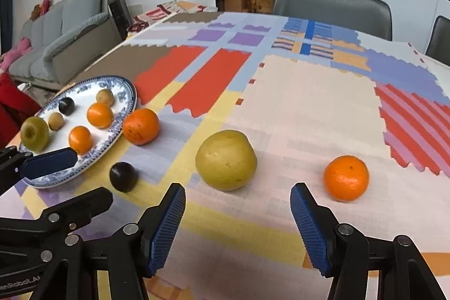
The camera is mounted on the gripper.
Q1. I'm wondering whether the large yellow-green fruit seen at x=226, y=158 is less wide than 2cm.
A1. nope

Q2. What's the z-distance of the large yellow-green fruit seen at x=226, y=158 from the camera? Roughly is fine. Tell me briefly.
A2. Estimated at 15cm.

